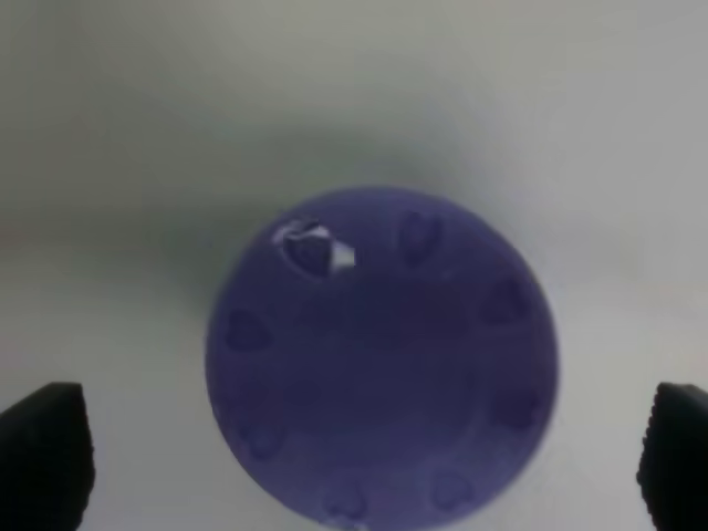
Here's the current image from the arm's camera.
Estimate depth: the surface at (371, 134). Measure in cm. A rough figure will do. 19
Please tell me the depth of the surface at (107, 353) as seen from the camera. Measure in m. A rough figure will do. 0.20
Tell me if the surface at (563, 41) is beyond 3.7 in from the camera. Yes
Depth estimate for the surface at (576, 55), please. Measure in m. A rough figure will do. 0.19
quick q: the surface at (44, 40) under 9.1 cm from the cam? No
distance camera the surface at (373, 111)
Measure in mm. 192
